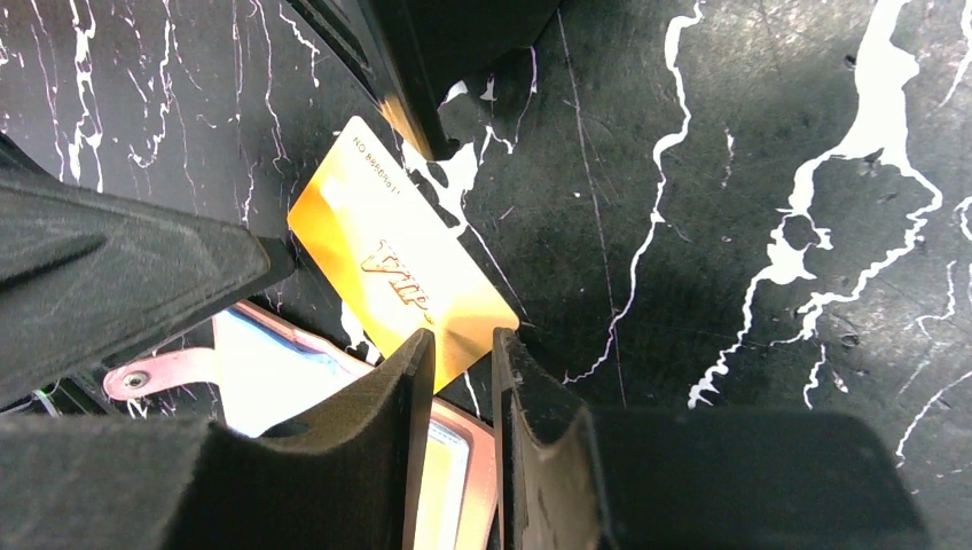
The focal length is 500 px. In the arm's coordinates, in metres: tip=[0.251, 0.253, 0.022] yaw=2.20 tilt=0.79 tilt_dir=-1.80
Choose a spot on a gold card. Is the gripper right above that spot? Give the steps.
Gold card: pixel (402, 274)
Going straight down, the gripper lands at: (477, 329)
Gap right in the image: about -0.029 m
Gap up in the image: about 0.014 m
Image right, in the arm's axes = (cos(yaw), sin(yaw)) = (cos(2.20), sin(2.20)) = (-0.589, 0.808)
Image up, in the arm's axes = (-sin(yaw), cos(yaw)) = (-0.808, -0.589)
Move = gap right * image right + gap up * image up = -0.029 * (-0.589, 0.808) + 0.014 * (-0.808, -0.589) = (0.006, -0.032) m
Goal = tip + move = (0.251, 0.253) + (0.006, -0.032) = (0.257, 0.221) m
Length of the move = sqrt(0.006^2 + (-0.032)^2) = 0.033 m
Lined up (within 0.02 m)? 0.033 >= 0.02, so no
